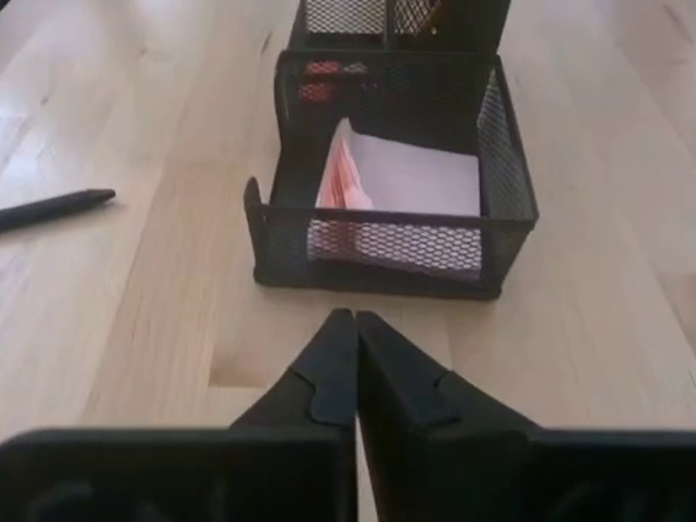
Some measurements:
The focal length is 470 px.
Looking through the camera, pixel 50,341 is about 18.5 centimeters away.
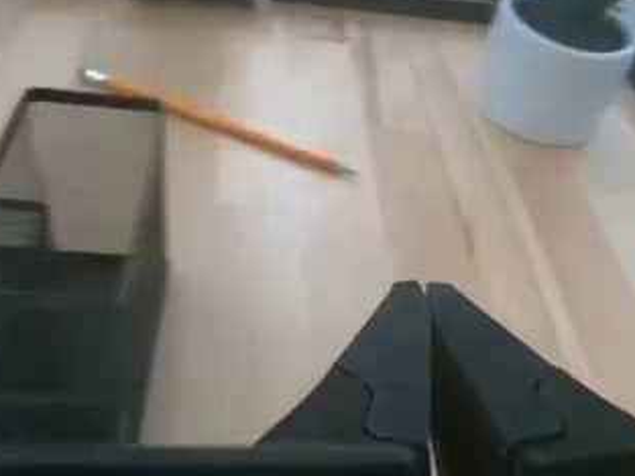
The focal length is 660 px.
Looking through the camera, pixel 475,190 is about 41.0 centimeters away.
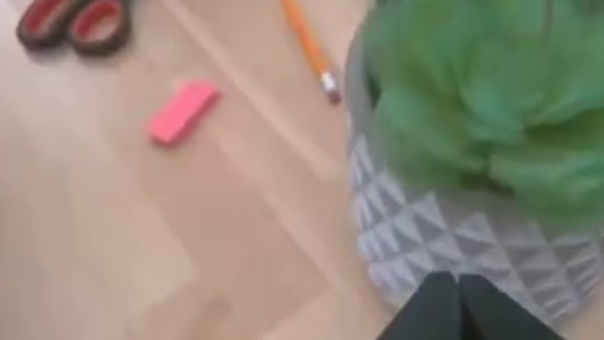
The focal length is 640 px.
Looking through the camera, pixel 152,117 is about 39.1 centimeters away.
